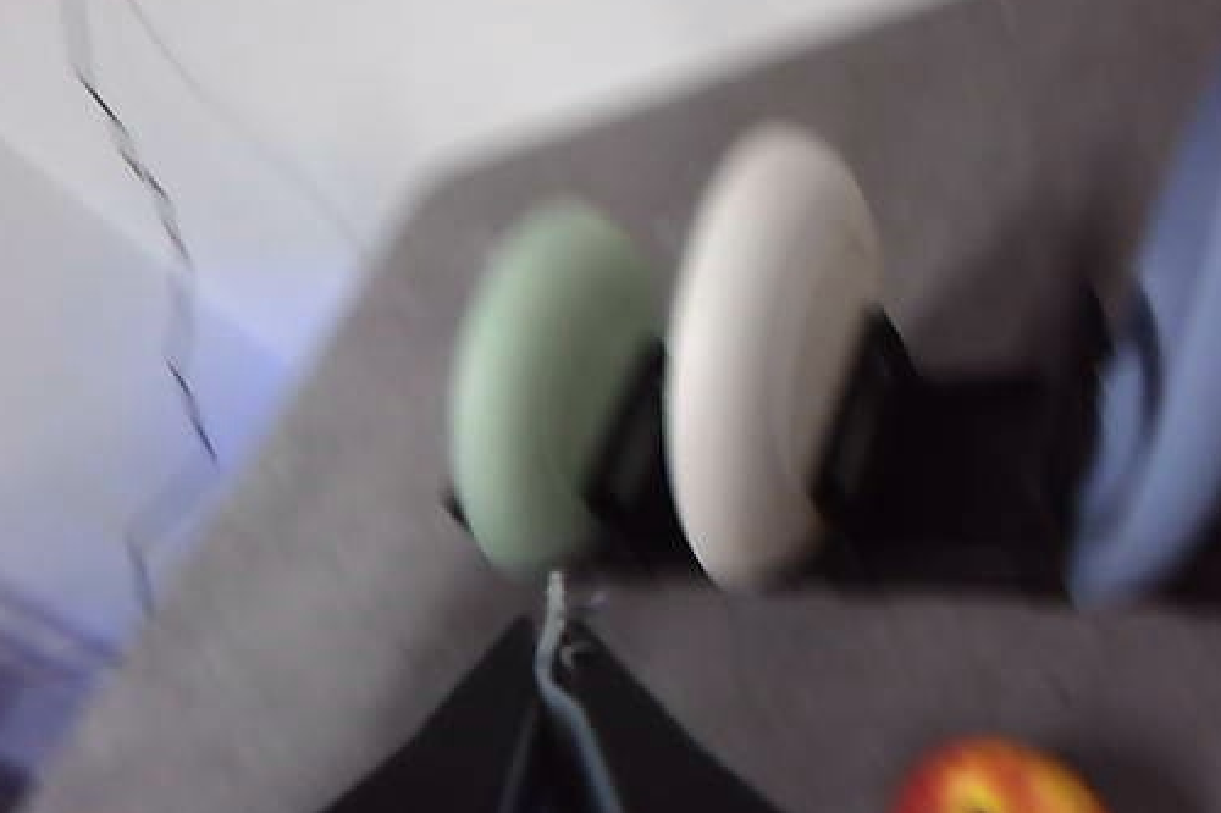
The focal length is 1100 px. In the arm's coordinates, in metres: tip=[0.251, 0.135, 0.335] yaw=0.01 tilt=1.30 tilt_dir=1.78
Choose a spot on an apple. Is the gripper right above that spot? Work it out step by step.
Apple: pixel (985, 799)
Going straight down, the gripper lands: below the picture
Error right in the picture ~ -0.007 m
Error up in the picture ~ 0.112 m
Picture right, in the arm's axes = (cos(yaw), sin(yaw)) = (cos(0.01), sin(0.01)) = (1.000, 0.010)
Picture up, in the arm's axes = (-sin(yaw), cos(yaw)) = (-0.010, 1.000)
Move = error right * picture right + error up * picture up = -0.007 * (1.000, 0.010) + 0.112 * (-0.010, 1.000) = (-0.008, 0.112) m
Target = tip + move = (0.251, 0.135) + (-0.008, 0.112) = (0.243, 0.247) m
Distance to move = sqrt((-0.008)**2 + 0.112**2) = 0.112 m
Lined up (within 0.02 m)? 0.112 >= 0.02, so no
